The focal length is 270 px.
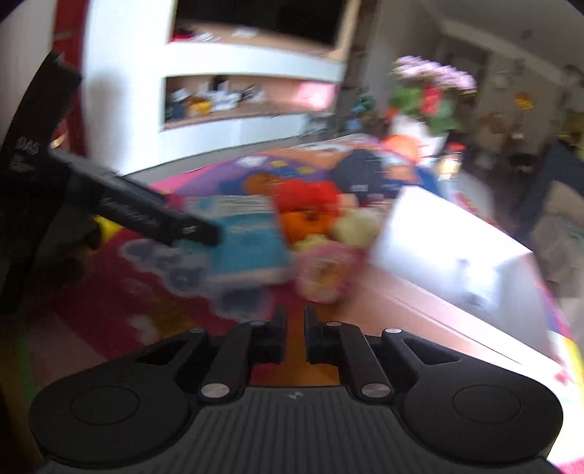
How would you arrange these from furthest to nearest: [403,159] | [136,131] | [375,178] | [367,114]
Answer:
[367,114], [136,131], [403,159], [375,178]

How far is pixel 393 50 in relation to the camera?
2.859 m

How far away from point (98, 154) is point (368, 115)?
9.732 feet

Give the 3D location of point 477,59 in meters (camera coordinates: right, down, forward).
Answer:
(3.733, -3.834, 3.623)

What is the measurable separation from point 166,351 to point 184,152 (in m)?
1.751

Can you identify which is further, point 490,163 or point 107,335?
point 490,163

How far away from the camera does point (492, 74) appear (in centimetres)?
351.0

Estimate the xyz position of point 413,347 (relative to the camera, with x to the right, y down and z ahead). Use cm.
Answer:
(3.8, 3.3, 7.8)

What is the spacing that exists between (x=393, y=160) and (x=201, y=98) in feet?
5.173

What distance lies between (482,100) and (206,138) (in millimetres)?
5332

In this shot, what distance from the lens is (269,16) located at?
141.9 centimetres

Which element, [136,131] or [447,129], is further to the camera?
[136,131]

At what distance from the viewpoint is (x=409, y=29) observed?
110.37 inches

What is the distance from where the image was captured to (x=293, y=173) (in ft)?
1.305

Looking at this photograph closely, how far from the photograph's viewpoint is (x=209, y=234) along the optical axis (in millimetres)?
171

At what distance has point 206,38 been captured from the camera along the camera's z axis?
119.6 cm

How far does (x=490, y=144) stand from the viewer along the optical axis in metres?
2.775

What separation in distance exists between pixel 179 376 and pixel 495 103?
237.88 inches

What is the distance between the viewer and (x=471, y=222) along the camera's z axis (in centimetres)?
28.3

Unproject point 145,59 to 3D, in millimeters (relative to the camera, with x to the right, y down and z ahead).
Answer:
(-786, -978, 1010)

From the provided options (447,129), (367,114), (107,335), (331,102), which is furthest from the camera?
(367,114)

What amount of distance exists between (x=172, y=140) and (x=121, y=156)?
33.6 cm

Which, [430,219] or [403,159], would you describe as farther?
[403,159]
